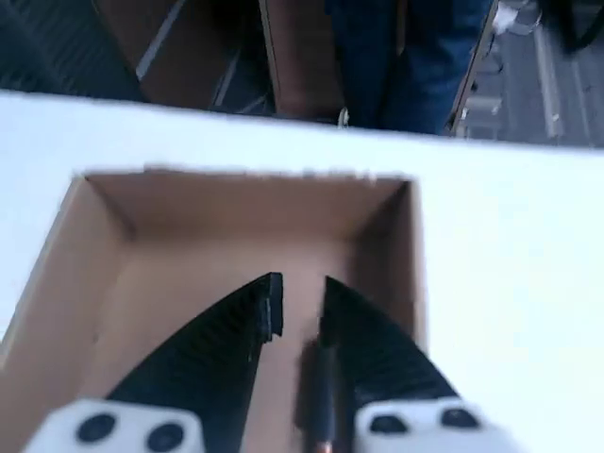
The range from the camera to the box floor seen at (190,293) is 22.4 centimetres.
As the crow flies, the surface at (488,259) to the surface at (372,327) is 13.9 centimetres.
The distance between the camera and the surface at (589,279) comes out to 21.7 centimetres.
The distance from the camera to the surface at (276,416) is 19.1 centimetres.
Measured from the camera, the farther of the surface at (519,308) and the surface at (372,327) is the surface at (519,308).
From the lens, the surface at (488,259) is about 22.6 centimetres away.
